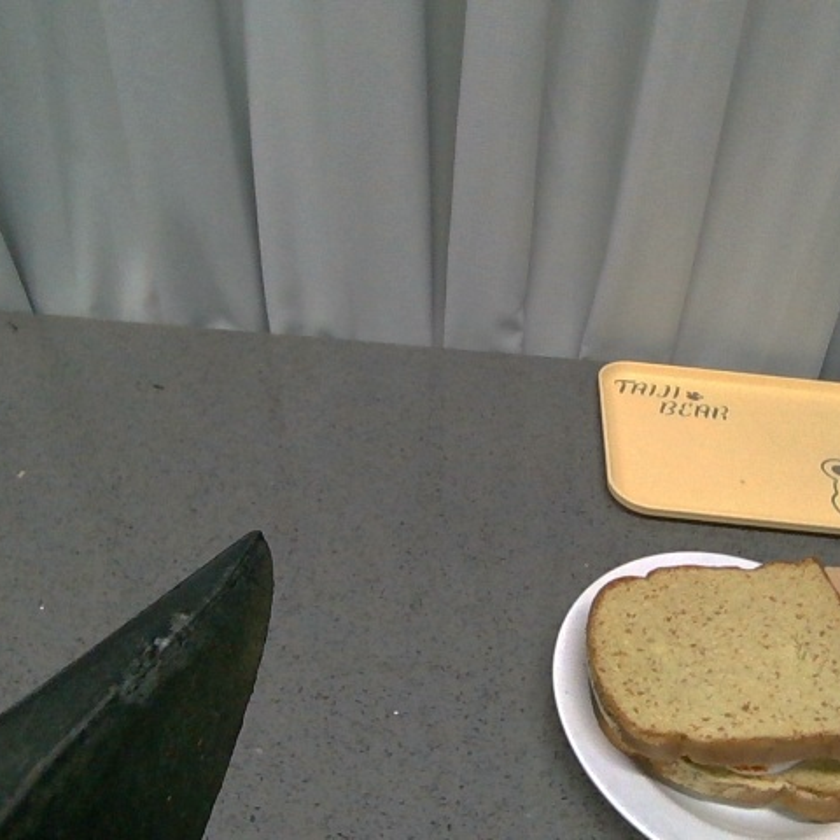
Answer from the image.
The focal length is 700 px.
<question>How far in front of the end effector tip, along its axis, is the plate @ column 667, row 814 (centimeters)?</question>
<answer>I'd say 11.0 cm.</answer>
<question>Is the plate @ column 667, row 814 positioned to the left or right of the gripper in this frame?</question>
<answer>My answer: right.</answer>
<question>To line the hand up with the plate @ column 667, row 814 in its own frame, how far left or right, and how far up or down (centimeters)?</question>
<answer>Shift 7.0 cm right and 24.8 cm down.</answer>
